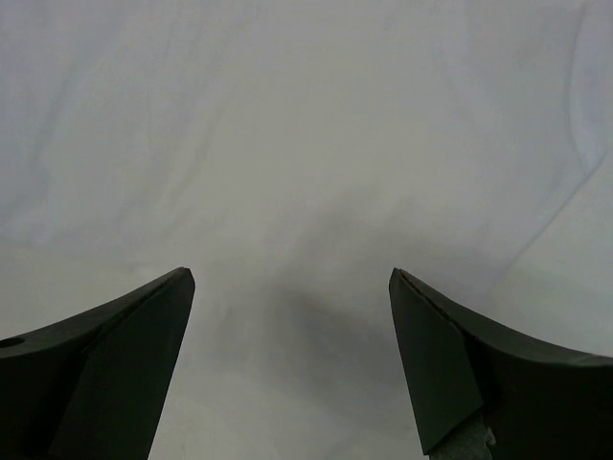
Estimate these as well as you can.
- Which is further into the scene, the spot at x=318, y=304 or the spot at x=70, y=218?
- The spot at x=70, y=218.
- What's the depth of the spot at x=243, y=181 in this frame?
- 0.248 metres.
- Check whether the distance from the camera to the spot at x=343, y=333 exceeds 0.3 metres. True or false?
- False.
- What's the z-distance of the spot at x=23, y=51 from the camera?
- 0.275 metres.
- Judging from the image, how far is the spot at x=243, y=181 from the spot at x=192, y=113?
- 0.058 metres.
